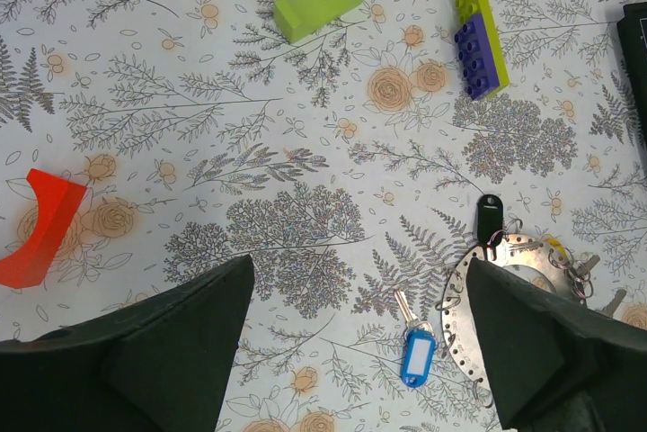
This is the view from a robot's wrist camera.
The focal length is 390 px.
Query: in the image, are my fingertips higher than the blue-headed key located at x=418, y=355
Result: Yes.
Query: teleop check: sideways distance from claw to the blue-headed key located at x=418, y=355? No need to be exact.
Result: Around 47 mm to the right.
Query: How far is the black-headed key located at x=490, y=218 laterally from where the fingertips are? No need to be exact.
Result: It's 113 mm to the right.
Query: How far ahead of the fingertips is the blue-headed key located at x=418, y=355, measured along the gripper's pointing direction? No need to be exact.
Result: The blue-headed key located at x=418, y=355: 36 mm.
